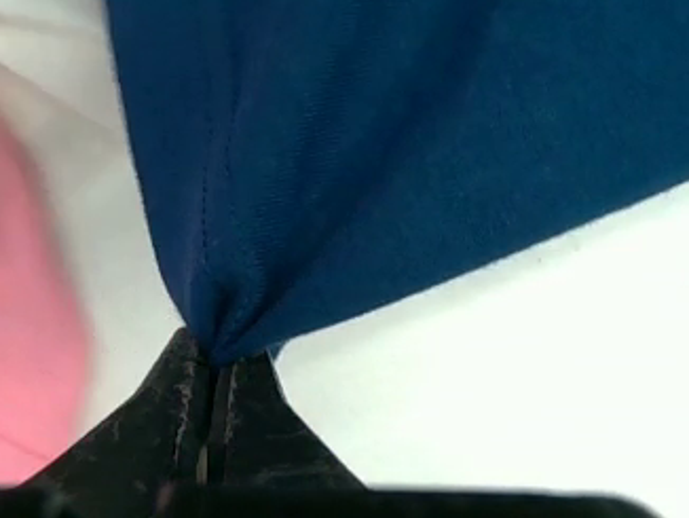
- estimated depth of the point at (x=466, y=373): 281 mm.
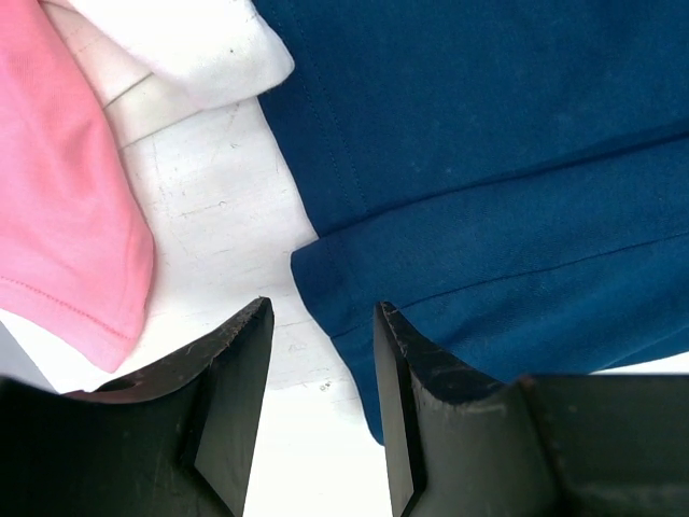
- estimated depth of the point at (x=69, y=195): 179 mm.
